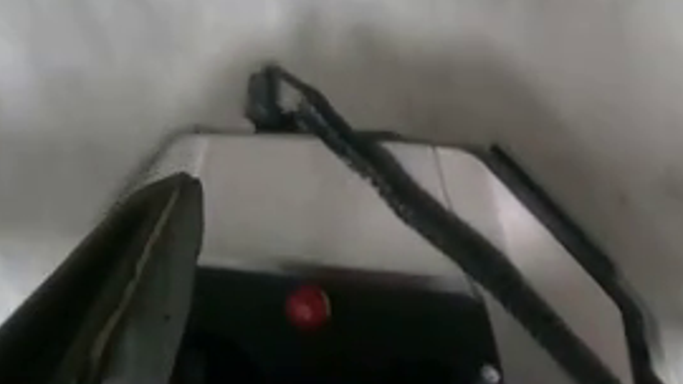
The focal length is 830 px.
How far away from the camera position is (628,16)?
72.2 cm

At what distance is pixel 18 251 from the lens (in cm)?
104.8

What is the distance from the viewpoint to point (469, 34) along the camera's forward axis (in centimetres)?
78.4

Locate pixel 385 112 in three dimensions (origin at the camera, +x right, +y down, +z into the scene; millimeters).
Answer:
(47, -79, 827)

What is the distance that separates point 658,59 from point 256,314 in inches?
16.34

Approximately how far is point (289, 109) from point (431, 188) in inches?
5.20

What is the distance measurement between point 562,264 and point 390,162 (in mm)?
132

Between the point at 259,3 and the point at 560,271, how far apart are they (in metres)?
0.483

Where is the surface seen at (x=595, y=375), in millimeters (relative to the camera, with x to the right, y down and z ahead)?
(167, 120, 519)

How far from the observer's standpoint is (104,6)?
3.152ft

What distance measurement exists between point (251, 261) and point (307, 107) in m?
0.120

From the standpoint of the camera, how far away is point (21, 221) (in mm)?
1040

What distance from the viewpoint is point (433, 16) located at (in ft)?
2.619

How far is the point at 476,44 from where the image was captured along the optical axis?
2.564 ft

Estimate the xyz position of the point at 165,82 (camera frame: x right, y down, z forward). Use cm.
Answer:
(-18.5, -11.8, 93.3)

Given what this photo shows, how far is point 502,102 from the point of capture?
77.5cm

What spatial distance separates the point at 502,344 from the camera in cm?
53.9

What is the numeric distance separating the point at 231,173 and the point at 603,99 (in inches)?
13.70
